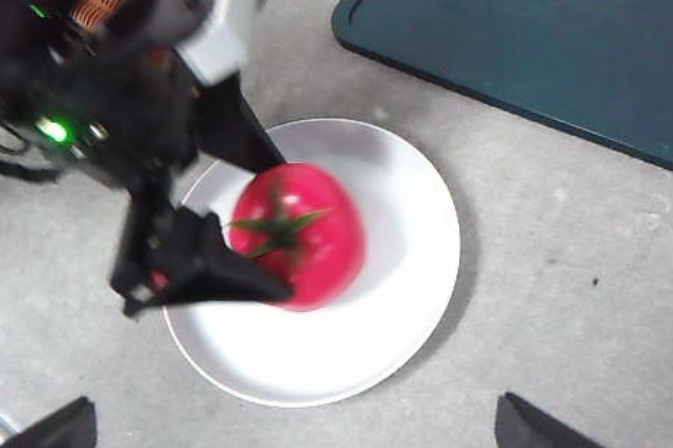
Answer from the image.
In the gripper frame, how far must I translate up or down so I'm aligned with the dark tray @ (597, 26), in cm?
up by 6.0
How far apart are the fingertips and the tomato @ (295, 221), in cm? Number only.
23.0
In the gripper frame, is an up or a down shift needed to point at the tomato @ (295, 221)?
down
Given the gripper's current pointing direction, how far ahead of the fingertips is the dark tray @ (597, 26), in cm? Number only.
32.5
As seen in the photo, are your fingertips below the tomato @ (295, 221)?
yes
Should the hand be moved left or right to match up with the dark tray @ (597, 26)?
right
